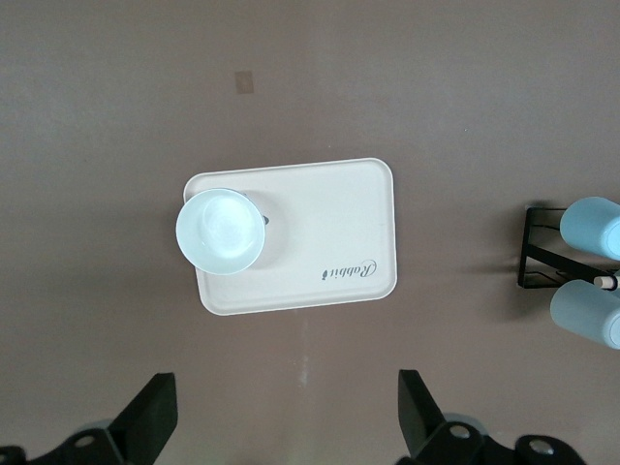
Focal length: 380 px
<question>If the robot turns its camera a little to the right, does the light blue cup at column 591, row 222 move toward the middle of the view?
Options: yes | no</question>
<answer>yes</answer>
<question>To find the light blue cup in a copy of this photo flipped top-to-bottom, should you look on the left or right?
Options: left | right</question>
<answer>right</answer>
